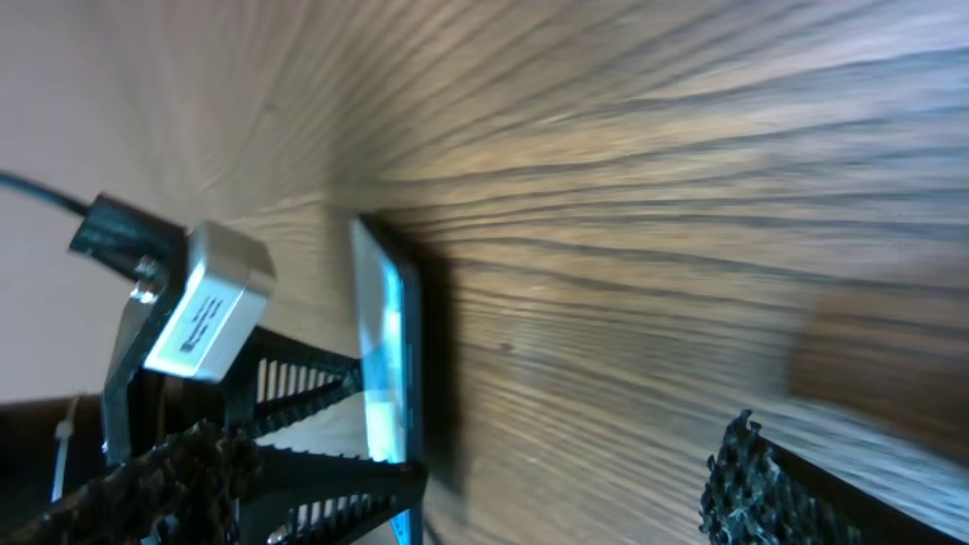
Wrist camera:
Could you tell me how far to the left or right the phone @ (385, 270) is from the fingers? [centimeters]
4.0 cm to the left

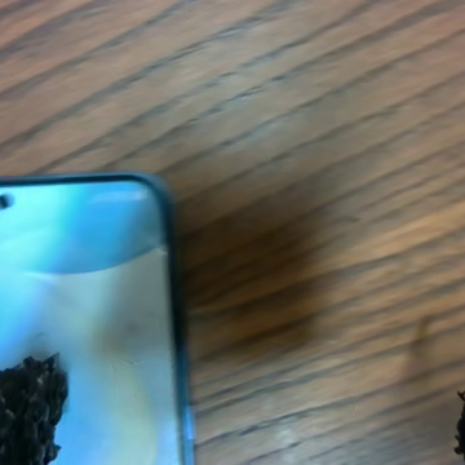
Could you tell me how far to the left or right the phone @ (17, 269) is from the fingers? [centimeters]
6.4 cm to the left

